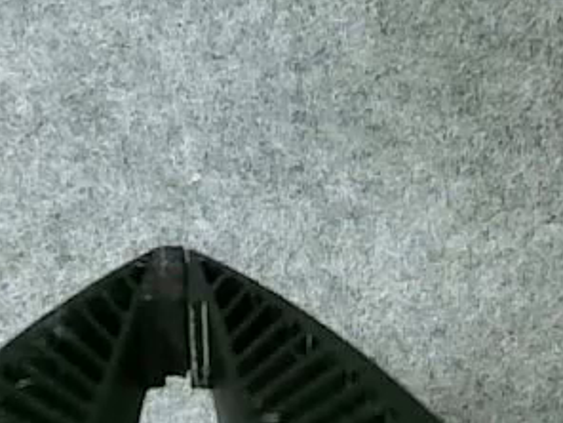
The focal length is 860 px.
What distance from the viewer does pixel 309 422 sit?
0.313 feet

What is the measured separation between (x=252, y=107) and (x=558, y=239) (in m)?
0.080

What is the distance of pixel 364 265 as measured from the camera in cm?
21.4

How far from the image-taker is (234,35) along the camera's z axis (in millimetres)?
202

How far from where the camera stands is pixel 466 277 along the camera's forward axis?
0.216 m

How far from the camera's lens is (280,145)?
0.207 meters

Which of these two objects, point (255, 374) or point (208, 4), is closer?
point (255, 374)

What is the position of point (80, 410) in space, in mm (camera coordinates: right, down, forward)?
(-22, 22, 98)

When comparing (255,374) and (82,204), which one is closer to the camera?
(255,374)

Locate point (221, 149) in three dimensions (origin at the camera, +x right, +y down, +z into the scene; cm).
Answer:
(-1.4, -1.5, 20.6)

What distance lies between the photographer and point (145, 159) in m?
0.206

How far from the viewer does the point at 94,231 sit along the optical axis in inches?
8.17

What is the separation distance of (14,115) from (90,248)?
0.037 metres

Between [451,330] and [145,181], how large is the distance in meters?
0.083

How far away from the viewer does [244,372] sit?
10.7cm

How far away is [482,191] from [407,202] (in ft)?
0.059

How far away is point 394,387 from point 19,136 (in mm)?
131

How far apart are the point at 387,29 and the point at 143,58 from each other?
58 mm

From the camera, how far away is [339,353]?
10.8 centimetres

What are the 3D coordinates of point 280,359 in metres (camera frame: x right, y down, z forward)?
(0.000, 0.018, 0.107)
